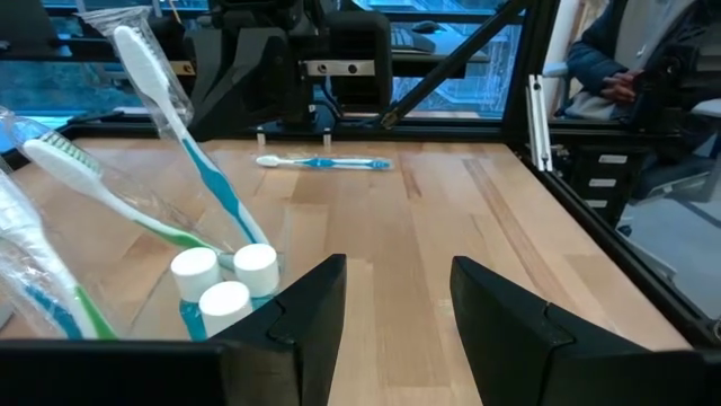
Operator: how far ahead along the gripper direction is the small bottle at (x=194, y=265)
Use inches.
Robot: 3 inches
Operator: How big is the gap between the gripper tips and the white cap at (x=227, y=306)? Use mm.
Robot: 95 millimeters
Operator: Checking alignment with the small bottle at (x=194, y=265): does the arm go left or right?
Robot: Left
